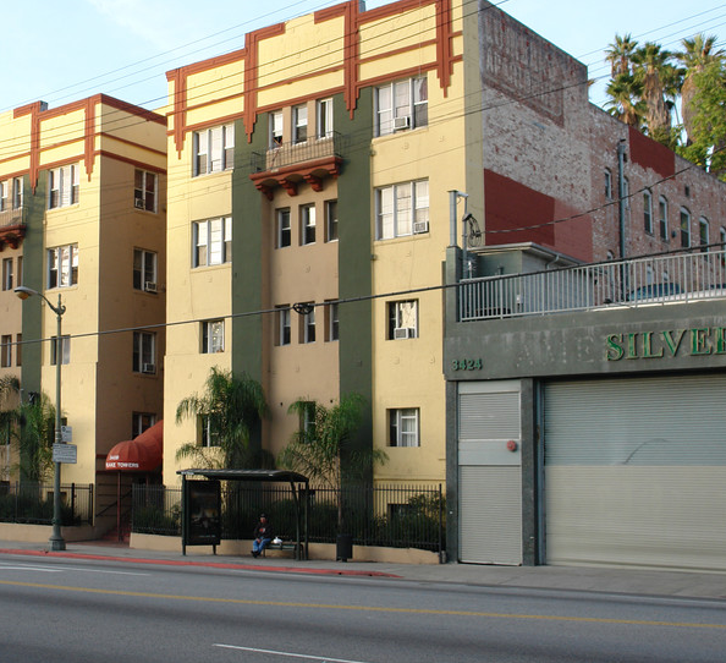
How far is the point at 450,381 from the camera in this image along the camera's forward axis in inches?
1069

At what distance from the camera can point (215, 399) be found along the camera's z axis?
108ft

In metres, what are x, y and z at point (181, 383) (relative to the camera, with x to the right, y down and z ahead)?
(-6.39, 1.83, 36.43)

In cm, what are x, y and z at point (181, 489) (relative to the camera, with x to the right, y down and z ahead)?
(-579, 505, 3304)

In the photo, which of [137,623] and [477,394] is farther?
[477,394]

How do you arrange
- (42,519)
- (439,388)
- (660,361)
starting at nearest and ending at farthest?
(660,361)
(439,388)
(42,519)

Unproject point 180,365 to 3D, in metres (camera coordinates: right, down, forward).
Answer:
(-6.45, 1.19, 36.52)

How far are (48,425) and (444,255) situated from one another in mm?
18758

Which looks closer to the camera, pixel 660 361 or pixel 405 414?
pixel 660 361

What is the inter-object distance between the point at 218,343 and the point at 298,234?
4.98 meters

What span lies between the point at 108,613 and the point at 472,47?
21506 millimetres

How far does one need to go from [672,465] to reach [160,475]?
73.7 feet

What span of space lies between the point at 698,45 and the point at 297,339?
4139cm

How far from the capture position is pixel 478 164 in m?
30.6

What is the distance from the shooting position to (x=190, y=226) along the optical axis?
36.9 m

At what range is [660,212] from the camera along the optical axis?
138 feet

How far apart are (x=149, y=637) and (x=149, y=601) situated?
13.6 feet

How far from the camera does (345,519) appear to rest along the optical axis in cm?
2926

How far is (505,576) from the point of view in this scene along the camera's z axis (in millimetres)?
23232

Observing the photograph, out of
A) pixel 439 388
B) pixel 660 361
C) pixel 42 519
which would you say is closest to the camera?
pixel 660 361

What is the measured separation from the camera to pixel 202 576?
2250cm

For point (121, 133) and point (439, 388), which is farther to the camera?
point (121, 133)

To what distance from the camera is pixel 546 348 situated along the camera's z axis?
25454 millimetres
